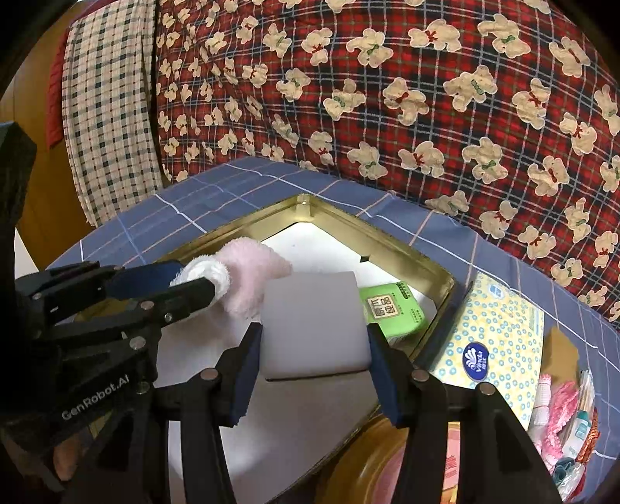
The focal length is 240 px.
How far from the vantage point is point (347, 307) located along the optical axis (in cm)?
11.9

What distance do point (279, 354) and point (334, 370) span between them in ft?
0.087

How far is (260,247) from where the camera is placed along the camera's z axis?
214 mm

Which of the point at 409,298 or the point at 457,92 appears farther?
the point at 457,92

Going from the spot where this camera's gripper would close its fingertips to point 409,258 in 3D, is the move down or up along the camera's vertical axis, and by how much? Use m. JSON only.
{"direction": "up", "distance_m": 0.045}

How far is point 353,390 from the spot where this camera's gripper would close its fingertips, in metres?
0.062

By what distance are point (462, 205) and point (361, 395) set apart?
0.332m

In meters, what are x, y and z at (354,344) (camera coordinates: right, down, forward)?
(0.019, 0.036, 0.105)

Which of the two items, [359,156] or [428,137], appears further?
[359,156]

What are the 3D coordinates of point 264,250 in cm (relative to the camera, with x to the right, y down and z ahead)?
(-4.3, -1.5, 21.2)

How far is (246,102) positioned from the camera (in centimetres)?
44.0

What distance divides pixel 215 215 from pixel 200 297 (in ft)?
0.773

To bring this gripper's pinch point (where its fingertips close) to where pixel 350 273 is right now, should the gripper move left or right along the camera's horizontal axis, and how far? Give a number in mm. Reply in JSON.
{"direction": "right", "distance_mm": 20}

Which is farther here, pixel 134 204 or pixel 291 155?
pixel 134 204

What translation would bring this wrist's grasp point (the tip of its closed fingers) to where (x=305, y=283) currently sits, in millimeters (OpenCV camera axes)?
(-5, -27, 3)

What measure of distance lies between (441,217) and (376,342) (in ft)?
1.081

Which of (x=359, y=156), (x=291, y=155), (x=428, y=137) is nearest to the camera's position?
(x=428, y=137)

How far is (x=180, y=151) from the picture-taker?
67.4 cm

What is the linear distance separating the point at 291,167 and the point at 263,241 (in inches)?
10.89

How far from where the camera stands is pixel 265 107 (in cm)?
41.6

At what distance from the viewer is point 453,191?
0.318m

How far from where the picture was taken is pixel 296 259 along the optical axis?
0.249 m

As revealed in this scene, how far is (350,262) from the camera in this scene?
0.250 metres

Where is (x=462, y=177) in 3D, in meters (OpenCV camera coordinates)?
(0.228, -0.136, 0.293)

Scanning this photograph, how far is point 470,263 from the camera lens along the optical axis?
27.5cm

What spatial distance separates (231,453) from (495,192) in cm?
43.7

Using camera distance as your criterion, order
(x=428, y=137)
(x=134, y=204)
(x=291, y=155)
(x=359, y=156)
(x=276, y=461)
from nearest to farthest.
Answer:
(x=276, y=461), (x=428, y=137), (x=359, y=156), (x=291, y=155), (x=134, y=204)
